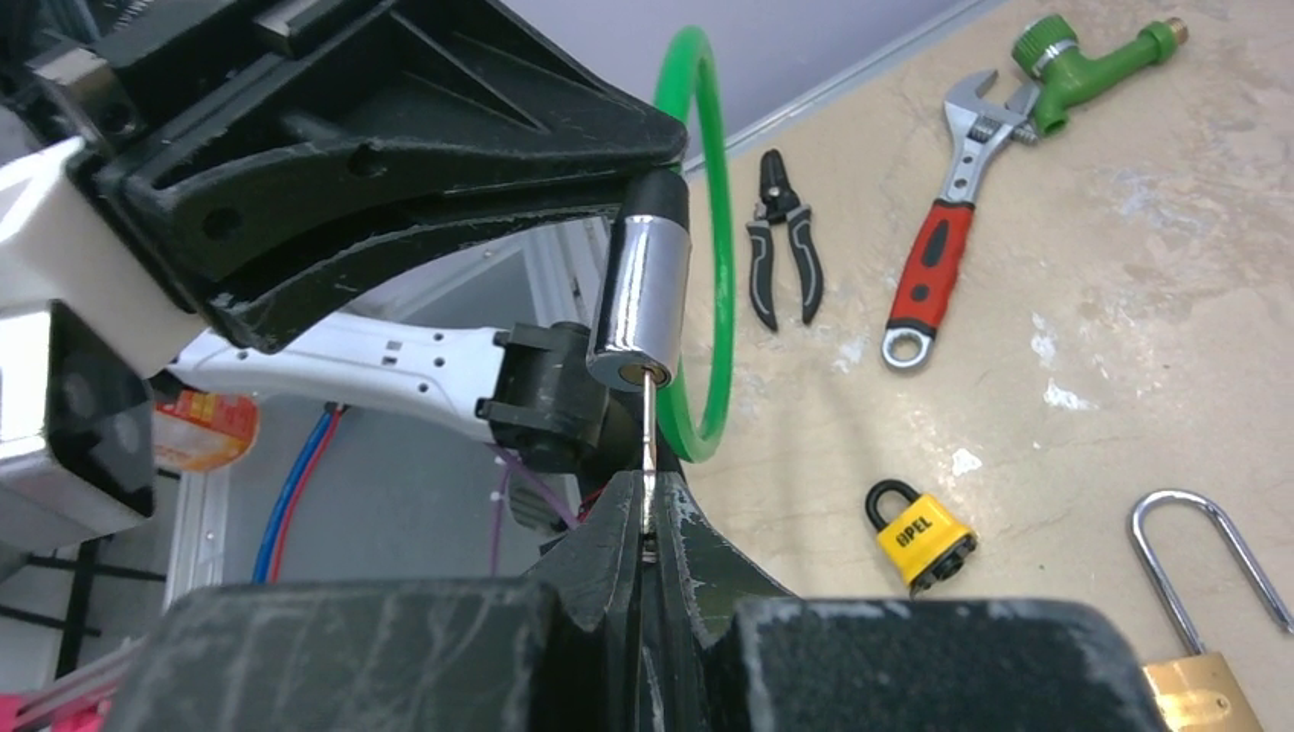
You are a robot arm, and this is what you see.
Input: Would the cylinder near (635, 339) lead if the cylinder near (635, 339) and the lock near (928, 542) got reeled in toward the camera together?
Output: yes
Input: Would the test x < width / 2 evaluate to true for the brass padlock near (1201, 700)?
Output: no
Input: Which wording, closer to or farther from, turns 'the lock is ___ the lens than the cylinder near (635, 339)' into an incorrect statement?
Output: closer to
Input: To group a napkin with the lock, which side of the photo, left or right, should it be placed on?
Output: right
Input: Which side of the photo, top or bottom, should a crop start from so that the cylinder near (635, 339) disappears before the brass padlock?
Output: top
Input: Slicing the image top to bottom at a point between the cylinder near (635, 339) and the lock, would the lock be in the right or left half?
Output: right
